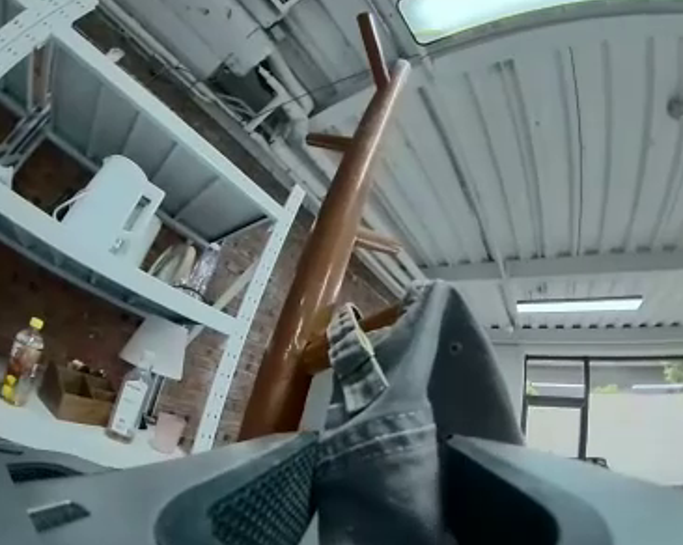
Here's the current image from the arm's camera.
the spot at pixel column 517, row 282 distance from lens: 2.43 m
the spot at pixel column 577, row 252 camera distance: 1.98 m
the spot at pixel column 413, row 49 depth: 1.23 m
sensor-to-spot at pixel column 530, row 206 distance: 1.81 m
